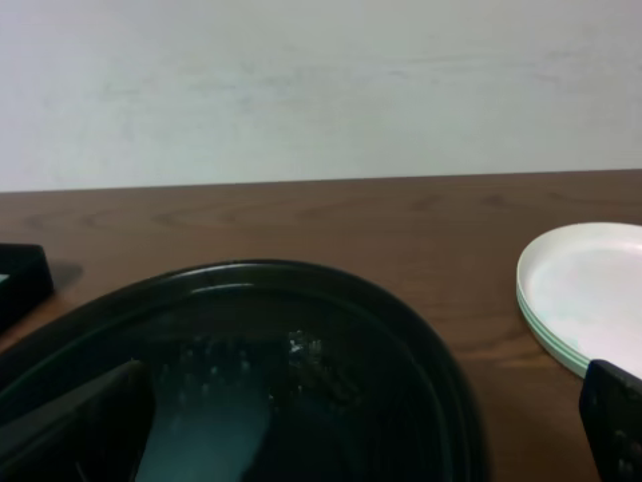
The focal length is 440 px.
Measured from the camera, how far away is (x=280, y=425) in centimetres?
28.2

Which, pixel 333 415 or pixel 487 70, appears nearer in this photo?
pixel 333 415

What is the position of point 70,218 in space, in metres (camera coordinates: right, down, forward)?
(-0.339, -0.030, 0.620)

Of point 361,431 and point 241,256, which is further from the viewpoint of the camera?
point 241,256

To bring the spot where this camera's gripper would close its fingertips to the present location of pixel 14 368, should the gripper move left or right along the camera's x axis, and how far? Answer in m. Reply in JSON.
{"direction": "left", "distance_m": 0.242}

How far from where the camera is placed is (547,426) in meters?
0.253

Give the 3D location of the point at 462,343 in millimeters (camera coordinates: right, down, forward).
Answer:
(107, 78, 321)

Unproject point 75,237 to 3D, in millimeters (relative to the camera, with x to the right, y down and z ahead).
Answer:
(-305, -4, 569)

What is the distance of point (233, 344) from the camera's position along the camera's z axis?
35.2 cm

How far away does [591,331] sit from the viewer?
305 millimetres

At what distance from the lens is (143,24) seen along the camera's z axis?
56.2 centimetres

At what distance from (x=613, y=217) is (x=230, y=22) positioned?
19.73 inches

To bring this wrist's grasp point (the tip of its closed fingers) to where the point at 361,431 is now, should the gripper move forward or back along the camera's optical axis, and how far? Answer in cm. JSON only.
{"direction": "forward", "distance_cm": 17.4}

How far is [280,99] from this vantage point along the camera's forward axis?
1.895ft

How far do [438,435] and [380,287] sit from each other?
0.530 ft

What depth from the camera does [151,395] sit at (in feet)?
0.335

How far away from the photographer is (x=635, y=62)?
0.472 m

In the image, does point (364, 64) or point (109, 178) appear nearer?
point (364, 64)

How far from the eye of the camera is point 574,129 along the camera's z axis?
523mm

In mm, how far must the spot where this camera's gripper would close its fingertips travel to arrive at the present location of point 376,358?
232

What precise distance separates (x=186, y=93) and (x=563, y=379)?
21.72 inches

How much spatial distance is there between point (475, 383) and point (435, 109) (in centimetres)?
37.2

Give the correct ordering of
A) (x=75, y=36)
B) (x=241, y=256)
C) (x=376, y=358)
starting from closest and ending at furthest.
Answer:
(x=376, y=358) → (x=241, y=256) → (x=75, y=36)

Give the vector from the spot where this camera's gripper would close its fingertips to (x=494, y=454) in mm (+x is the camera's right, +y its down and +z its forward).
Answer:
(93, 90, 149)

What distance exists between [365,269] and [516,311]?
0.475 feet

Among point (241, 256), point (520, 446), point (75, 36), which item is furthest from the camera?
point (75, 36)

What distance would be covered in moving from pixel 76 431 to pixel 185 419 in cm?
24.4
